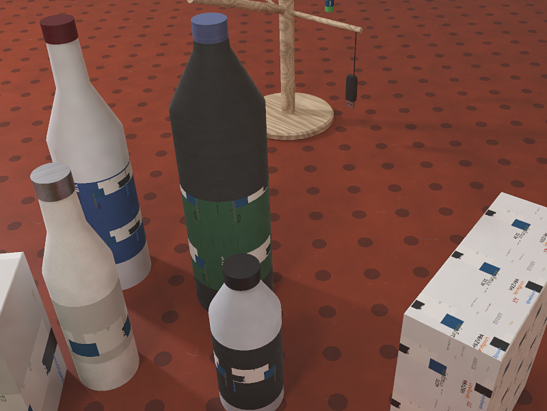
Q1. how far is the surface at <265, 88> from the bottle at pixel <247, 338> in real life
Answer in centimetres. Format: JSON
A1. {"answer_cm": 69.9}

Q2. how far is the surface at <2, 290> from the surface at <273, 132> in real life
Answer in centimetres. Format: JSON
A2. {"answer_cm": 54.9}

Q3. how far is the surface at <438, 284> from the surface at <489, 92> in real life
Answer in centimetres. Format: JSON
A3. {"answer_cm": 76.0}

Q4. how far is the surface at <81, 273> from the surface at <442, 64> in real life
Answer in centimetres. Format: JSON
A4. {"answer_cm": 89.2}

Q5. In this picture, how far from the camera is the bottle at pixel <247, 338> in centimetres? Format: JSON
A5. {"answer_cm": 47.5}

